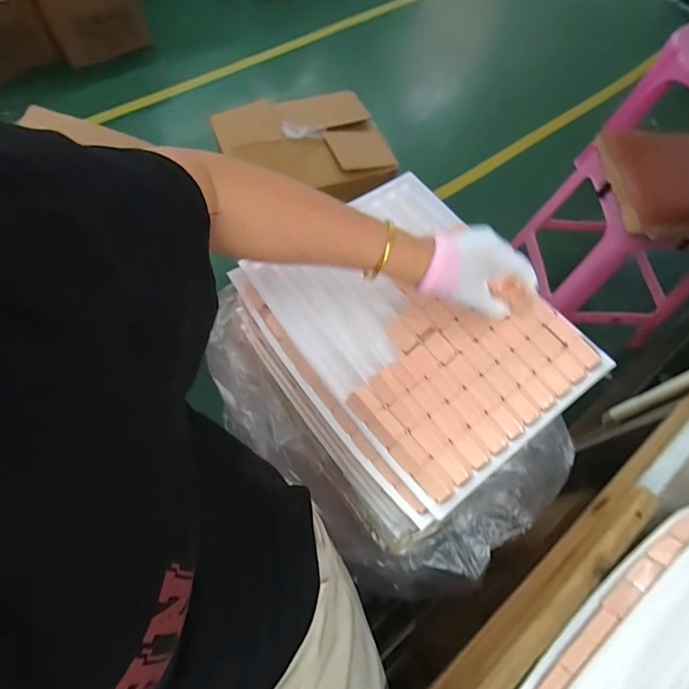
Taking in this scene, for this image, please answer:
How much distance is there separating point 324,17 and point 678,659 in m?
2.920

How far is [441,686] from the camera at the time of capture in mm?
385

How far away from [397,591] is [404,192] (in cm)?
60.7

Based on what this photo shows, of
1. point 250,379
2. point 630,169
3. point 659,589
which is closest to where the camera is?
point 659,589

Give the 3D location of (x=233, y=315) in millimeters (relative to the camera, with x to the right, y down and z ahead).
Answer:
(-187, -49, 725)

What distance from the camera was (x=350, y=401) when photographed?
49.6 centimetres

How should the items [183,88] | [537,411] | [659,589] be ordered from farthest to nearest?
1. [183,88]
2. [537,411]
3. [659,589]

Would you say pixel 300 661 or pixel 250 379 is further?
pixel 250 379

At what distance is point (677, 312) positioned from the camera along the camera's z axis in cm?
125.2

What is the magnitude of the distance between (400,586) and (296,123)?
110.9 centimetres

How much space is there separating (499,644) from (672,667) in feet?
0.411

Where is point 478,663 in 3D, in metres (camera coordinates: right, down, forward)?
(0.114, 0.273, 0.369)

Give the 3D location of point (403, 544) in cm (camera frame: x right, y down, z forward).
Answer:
(8.0, 27.2, 58.8)

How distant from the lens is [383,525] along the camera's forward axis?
0.603 m

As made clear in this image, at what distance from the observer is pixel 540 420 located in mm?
506

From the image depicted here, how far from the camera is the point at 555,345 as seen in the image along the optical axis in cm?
54.6

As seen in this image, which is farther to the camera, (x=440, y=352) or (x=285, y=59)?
(x=285, y=59)

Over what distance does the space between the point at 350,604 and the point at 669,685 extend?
280mm

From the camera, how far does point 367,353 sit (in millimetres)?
518

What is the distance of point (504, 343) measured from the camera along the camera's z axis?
1.775ft

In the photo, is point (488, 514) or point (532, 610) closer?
point (532, 610)

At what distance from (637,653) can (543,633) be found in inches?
2.61

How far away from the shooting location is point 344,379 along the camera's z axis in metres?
0.505
